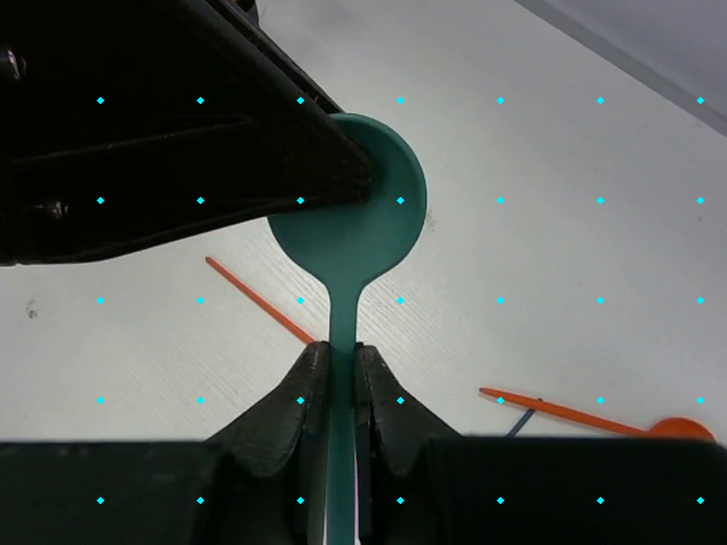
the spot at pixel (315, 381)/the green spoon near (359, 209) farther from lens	The green spoon near (359, 209).
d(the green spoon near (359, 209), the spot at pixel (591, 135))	443 millimetres.
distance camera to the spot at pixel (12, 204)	93 millimetres.
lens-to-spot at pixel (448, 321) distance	440 millimetres.
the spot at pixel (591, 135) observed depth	504 millimetres.
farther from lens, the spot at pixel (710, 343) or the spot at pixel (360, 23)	The spot at pixel (360, 23).
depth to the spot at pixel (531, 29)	548 millimetres.
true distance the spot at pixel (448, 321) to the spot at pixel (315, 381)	341 millimetres.
